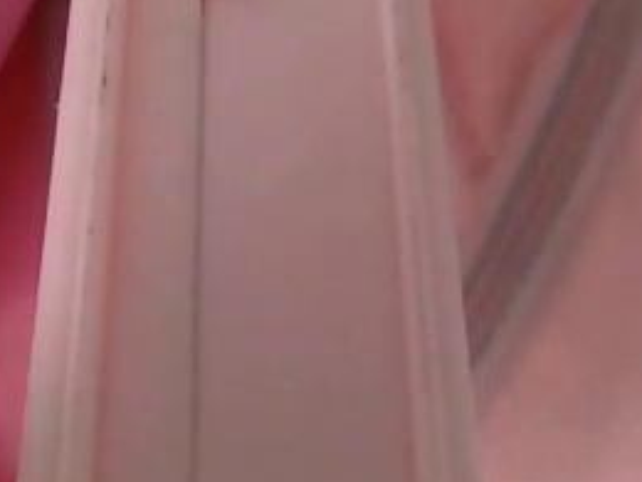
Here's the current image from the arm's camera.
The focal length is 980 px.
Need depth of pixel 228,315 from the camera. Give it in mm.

67 mm

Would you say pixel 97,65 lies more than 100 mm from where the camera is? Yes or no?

No

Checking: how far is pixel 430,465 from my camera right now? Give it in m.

0.06 m

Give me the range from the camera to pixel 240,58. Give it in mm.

76 mm

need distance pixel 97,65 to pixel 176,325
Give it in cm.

2 cm

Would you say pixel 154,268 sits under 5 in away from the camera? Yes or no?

Yes

